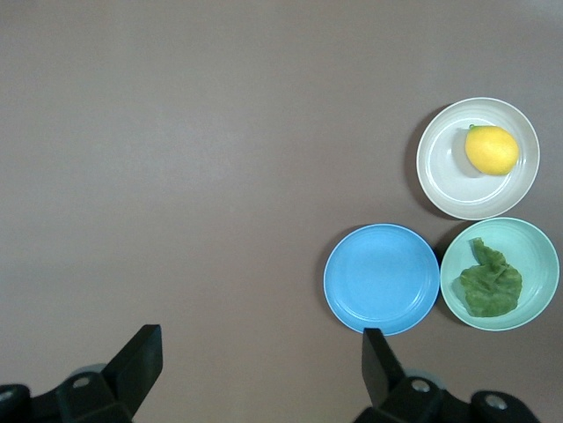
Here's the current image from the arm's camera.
1. I need to know which is nearer the camera, the lemon at <492, 148> or the spot at <57, 158>.
(a) the spot at <57, 158>
(b) the lemon at <492, 148>
(b) the lemon at <492, 148>
2. Quick check: how far is the lemon at <492, 148> from the spot at <339, 176>?
(a) 104.4 cm
(b) 23.6 cm
(c) 219.4 cm
(d) 49.6 cm
(b) 23.6 cm
3. What's the depth of the spot at <493, 397> in this frame?
(a) 5.9 cm
(b) 9.7 cm
(b) 9.7 cm
4. How far does the camera sit from the spot at <383, 33>?
(a) 15.8 cm
(b) 29.7 cm
(c) 105.1 cm
(d) 55.9 cm
(d) 55.9 cm
